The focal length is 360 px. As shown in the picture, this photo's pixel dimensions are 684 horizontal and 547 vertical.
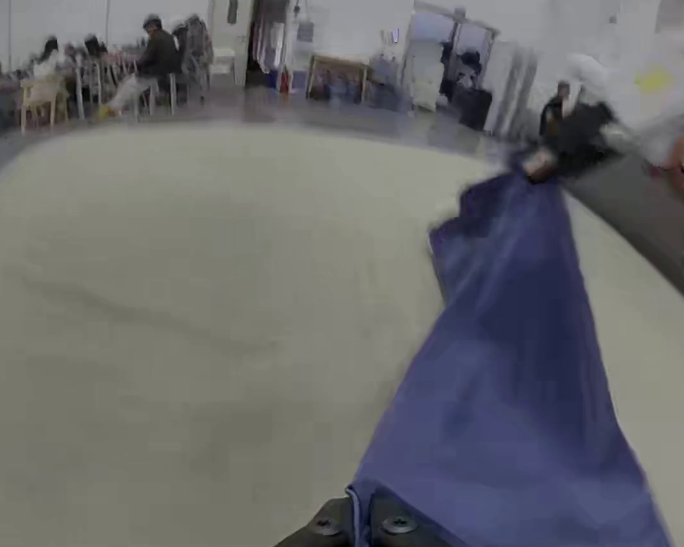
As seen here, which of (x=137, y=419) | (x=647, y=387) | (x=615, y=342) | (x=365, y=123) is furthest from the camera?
(x=365, y=123)

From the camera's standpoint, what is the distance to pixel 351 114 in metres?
5.063

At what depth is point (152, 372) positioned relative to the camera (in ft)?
1.001

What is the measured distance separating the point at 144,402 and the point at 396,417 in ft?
0.743

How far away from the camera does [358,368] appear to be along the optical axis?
35.0 cm

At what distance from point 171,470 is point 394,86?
655.4cm

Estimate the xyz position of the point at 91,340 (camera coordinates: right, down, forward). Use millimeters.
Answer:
(-267, 60, 323)

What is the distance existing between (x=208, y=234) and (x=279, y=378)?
0.294 metres

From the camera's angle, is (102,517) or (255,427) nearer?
(102,517)

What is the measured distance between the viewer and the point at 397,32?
577.3 cm

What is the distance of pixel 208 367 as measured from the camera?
32.1 cm

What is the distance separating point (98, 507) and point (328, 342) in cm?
26.8

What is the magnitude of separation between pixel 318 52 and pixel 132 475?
6.987 metres

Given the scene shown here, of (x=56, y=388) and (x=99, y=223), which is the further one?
(x=99, y=223)

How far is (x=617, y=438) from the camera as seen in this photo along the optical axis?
0.292 m

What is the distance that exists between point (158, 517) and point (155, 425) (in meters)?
0.082

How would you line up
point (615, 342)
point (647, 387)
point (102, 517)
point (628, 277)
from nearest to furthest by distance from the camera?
point (102, 517)
point (647, 387)
point (615, 342)
point (628, 277)

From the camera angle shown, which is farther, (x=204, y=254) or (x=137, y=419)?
(x=204, y=254)

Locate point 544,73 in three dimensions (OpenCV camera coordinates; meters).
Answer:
(3.974, -4.255, 6.047)

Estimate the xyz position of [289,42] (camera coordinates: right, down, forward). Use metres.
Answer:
(-0.915, -4.101, 5.640)

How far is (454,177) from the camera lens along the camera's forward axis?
1015 millimetres

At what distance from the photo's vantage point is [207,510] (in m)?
0.210

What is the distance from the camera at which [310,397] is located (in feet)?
1.023
